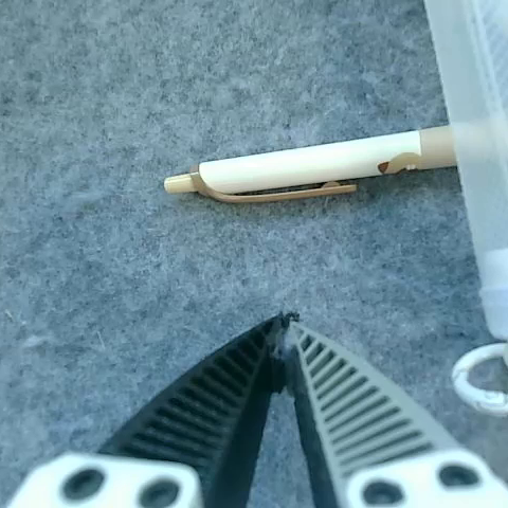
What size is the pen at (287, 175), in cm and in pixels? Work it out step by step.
Actual size ≈ 8.3 cm
Opposite edges: (170, 193), (453, 150)
Apparent size = √((453 − 170)² + (193 − 150)²) = 286 px
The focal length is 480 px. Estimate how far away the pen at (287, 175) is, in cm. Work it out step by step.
Distance = focal length × actual size / apparent size = 480 × 8.3 / 286 = 13.9 cm
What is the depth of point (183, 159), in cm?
14.7
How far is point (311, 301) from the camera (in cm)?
13.4
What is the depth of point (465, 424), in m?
0.122
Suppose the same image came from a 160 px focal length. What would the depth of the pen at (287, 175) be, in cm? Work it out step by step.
Distance = focal length × actual size / apparent size = 160 × 8.3 / 286 = 4.6 cm
